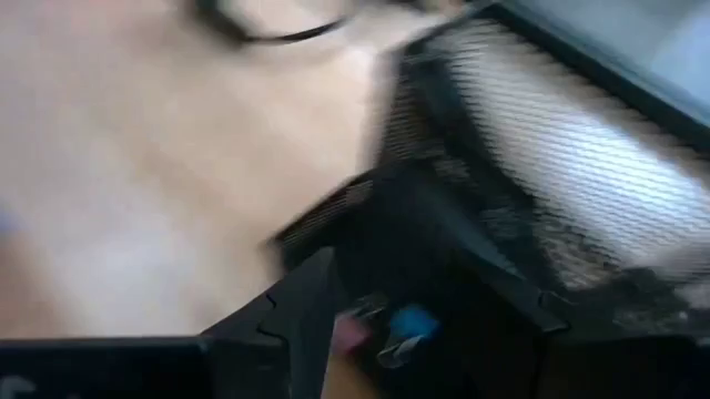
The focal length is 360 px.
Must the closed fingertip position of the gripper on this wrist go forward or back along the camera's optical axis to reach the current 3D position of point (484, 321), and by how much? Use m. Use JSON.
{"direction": "back", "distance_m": 0.029}

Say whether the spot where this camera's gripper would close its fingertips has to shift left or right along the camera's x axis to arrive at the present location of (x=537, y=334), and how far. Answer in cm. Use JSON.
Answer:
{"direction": "right", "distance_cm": 1.9}

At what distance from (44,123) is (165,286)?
123 millimetres

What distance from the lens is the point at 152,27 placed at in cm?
24.1

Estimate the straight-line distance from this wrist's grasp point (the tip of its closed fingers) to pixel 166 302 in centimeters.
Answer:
11.4

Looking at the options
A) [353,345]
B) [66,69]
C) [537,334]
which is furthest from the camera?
[66,69]

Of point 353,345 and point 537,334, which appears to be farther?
point 353,345

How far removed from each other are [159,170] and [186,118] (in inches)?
1.47

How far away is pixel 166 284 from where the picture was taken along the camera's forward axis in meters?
0.16

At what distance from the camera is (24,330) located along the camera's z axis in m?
0.15

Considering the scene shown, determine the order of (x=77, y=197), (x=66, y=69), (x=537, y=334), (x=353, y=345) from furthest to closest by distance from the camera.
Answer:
(x=66, y=69) → (x=77, y=197) → (x=353, y=345) → (x=537, y=334)

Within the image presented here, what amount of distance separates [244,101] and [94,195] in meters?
0.10

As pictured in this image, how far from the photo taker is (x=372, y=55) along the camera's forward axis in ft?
0.83

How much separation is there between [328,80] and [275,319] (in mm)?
201

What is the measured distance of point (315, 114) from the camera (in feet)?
0.73

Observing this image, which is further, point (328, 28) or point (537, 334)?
point (328, 28)

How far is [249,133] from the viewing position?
209mm

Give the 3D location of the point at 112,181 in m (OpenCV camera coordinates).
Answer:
(-0.130, -0.010, 0.185)

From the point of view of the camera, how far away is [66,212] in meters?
0.17

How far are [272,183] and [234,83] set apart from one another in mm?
78

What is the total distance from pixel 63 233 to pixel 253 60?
14.6cm

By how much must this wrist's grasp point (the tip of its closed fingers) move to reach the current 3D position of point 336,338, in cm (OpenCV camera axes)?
(-2.2, 4.3, 5.0)

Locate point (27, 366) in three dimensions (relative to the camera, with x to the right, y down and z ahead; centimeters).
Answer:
(-3.2, 1.6, 3.5)

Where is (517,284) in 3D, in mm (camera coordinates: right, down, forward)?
(34, 18, 78)

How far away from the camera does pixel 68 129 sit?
196 millimetres

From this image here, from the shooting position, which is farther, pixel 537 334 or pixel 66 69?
pixel 66 69

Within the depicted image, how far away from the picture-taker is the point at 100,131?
0.650 ft
